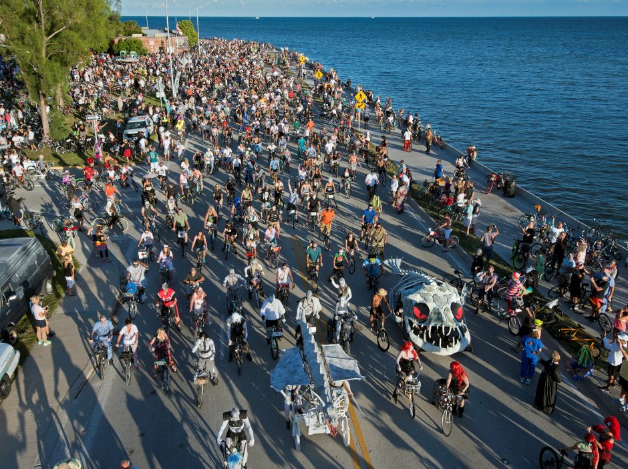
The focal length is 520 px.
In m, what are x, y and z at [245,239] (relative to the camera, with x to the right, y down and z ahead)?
(-2.48, 0.18, 18.80)

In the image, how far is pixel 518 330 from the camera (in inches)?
554

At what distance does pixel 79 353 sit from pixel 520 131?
50.0 metres

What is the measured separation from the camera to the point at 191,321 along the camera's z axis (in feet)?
47.7

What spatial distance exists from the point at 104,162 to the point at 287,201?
38.5ft

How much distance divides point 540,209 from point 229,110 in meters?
25.9

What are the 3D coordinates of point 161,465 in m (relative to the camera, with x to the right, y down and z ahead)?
(-2.86, 4.34, 9.72)

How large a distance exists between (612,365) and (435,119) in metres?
49.5

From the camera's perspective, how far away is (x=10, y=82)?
1775 inches

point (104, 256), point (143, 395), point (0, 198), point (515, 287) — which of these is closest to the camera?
point (143, 395)

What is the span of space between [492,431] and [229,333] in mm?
6858

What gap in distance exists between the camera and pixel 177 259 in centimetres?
1827

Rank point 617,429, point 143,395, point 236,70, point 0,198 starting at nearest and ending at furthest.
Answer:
point 617,429 < point 143,395 < point 0,198 < point 236,70

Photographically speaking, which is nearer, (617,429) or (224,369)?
(617,429)

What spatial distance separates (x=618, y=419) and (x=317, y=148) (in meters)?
23.1

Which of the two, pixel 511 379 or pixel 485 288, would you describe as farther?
pixel 485 288

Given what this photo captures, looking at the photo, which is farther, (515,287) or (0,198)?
(0,198)

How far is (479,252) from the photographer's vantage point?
52.9 feet

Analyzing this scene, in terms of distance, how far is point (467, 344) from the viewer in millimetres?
12797

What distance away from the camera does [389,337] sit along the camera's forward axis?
1384 centimetres

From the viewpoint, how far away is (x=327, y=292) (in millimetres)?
16281

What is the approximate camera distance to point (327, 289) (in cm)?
1644

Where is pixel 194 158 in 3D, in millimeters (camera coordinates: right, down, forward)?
(-6344, -4047, 27406)
